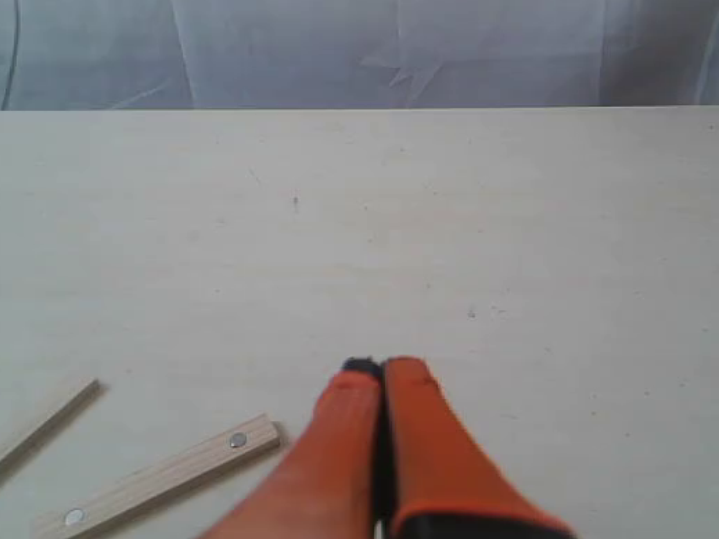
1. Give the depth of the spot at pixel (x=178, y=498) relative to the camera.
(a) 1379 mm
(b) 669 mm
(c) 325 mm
(c)
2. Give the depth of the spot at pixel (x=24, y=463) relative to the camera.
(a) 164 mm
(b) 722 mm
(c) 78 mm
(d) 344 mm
(d)
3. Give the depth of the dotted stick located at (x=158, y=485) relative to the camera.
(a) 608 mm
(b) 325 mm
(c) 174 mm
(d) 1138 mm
(b)
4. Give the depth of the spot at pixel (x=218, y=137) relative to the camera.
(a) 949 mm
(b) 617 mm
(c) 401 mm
(b)
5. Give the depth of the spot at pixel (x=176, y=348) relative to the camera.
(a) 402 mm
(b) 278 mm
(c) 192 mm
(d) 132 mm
(a)
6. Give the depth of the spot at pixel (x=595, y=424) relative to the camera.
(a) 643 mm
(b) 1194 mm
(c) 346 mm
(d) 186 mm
(c)
